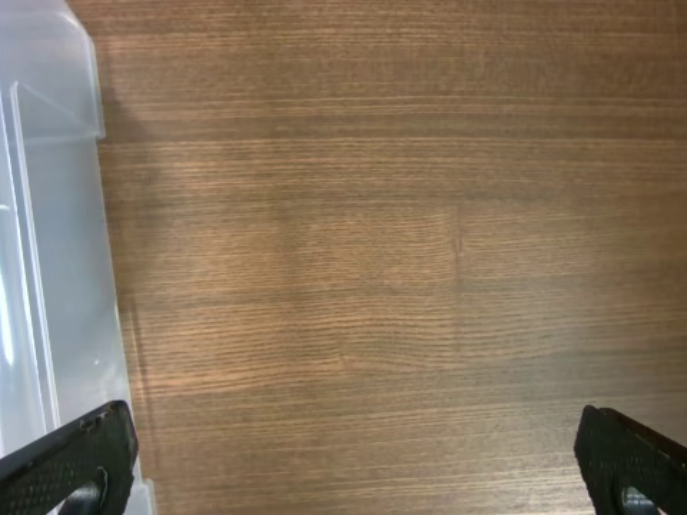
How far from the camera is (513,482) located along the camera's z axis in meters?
0.291

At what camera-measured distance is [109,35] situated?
28.0cm

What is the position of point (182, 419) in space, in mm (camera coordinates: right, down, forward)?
(-94, 96, 278)

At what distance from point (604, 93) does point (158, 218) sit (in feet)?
0.978

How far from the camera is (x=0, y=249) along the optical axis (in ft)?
0.485

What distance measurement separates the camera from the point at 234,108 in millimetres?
284

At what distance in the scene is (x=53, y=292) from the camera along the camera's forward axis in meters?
0.179

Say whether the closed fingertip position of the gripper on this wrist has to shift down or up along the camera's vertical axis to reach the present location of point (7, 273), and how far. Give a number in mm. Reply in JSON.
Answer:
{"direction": "up", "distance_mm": 29}

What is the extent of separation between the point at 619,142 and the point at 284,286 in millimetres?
241

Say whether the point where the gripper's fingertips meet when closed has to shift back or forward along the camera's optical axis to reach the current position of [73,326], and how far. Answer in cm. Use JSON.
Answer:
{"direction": "forward", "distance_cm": 11.0}

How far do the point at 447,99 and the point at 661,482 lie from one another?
0.263 metres

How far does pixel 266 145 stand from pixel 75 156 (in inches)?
4.02

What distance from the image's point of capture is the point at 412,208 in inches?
11.41

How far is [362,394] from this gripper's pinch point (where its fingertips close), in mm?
197

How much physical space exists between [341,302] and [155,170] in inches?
5.34

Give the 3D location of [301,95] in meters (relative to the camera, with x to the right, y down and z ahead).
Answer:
(-0.026, -0.100, 0.287)

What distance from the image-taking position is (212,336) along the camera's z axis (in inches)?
11.04

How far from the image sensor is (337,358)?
0.285m

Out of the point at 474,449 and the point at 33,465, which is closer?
the point at 33,465

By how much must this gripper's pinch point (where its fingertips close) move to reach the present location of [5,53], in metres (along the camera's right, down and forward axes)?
(-0.117, -0.102, 0.064)

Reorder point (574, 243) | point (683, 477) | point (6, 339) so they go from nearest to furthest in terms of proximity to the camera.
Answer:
point (683, 477)
point (6, 339)
point (574, 243)

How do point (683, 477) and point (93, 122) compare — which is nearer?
point (683, 477)

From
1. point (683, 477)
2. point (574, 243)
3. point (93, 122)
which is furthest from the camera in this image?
point (574, 243)

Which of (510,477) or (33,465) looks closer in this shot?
(33,465)

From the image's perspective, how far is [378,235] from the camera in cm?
28.8

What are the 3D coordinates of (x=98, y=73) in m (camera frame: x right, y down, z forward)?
(-0.144, -0.108, 0.279)

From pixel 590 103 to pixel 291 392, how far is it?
270mm
